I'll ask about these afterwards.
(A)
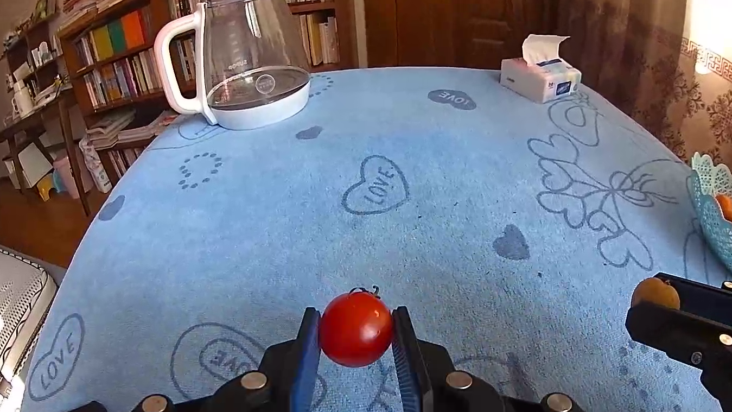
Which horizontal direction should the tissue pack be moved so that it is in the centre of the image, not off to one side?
Left
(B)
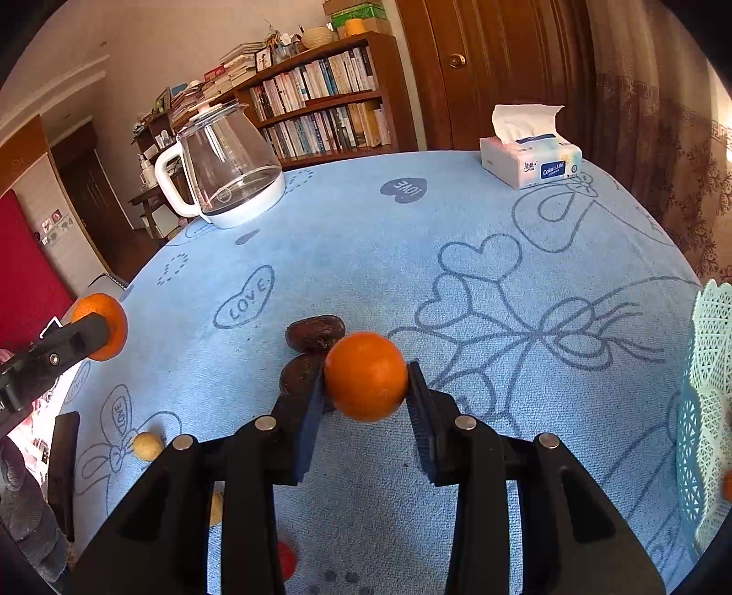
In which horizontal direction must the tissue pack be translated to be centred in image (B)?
Left
